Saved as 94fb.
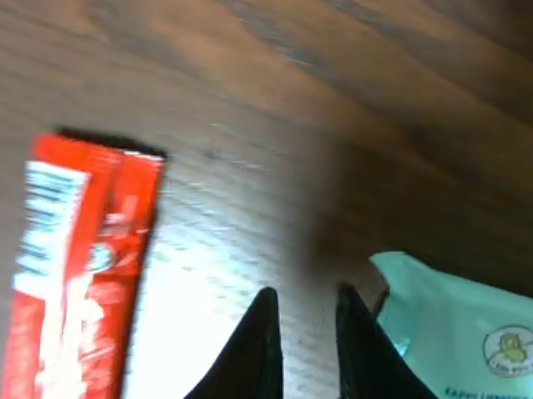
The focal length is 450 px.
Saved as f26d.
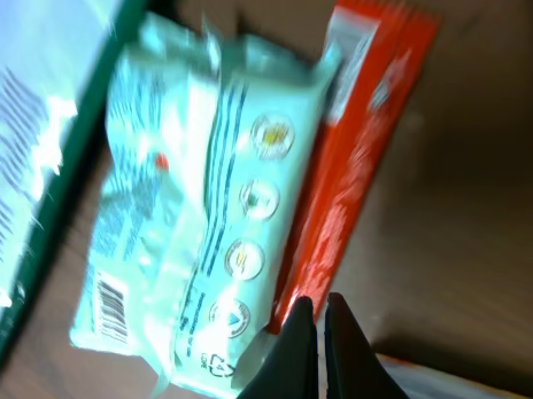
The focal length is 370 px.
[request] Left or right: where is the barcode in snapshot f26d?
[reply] left
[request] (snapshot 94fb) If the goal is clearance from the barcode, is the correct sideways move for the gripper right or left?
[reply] right
